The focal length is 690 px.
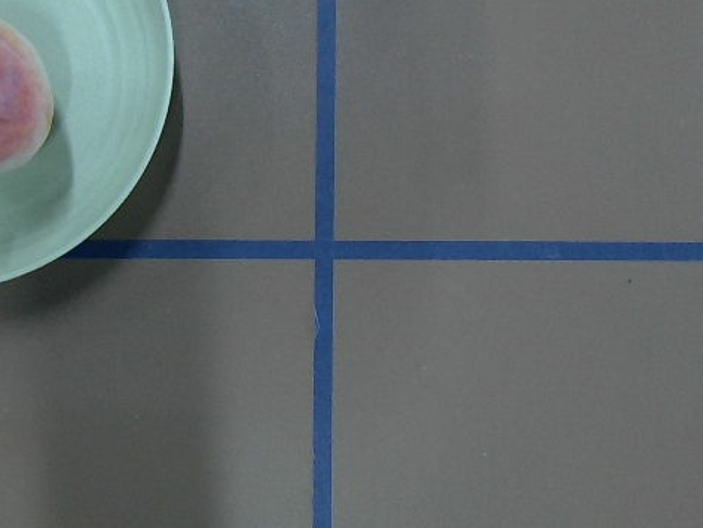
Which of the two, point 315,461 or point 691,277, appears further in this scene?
point 691,277

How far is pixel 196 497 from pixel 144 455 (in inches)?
1.40

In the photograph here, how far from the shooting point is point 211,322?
36.3cm

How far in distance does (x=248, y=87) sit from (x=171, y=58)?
4.6cm

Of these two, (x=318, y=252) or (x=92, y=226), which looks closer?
(x=92, y=226)

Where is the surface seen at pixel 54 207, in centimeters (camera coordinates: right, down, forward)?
(-15.4, -2.9, 34.7)

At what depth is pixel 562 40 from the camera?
1.273ft

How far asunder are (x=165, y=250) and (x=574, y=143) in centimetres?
23.0

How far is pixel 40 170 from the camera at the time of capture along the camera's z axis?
0.352m

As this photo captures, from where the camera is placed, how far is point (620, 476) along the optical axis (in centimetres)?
38.1

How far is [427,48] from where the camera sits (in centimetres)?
38.1

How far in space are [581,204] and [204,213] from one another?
0.674 feet

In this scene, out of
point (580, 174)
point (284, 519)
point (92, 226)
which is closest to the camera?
point (92, 226)

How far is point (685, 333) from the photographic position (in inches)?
15.26

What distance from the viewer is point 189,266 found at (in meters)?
0.363

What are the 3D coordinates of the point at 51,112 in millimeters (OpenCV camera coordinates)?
(-143, -72, 321)

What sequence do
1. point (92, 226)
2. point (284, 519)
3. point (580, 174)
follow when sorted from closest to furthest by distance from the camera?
point (92, 226) → point (284, 519) → point (580, 174)

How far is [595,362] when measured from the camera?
1.253 feet

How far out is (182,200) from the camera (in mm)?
364

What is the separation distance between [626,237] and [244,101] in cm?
22.1

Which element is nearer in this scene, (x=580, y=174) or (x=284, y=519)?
(x=284, y=519)

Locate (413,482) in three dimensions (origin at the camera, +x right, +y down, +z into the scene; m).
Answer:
(0.034, 0.118, 0.370)

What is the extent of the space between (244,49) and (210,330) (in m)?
0.153
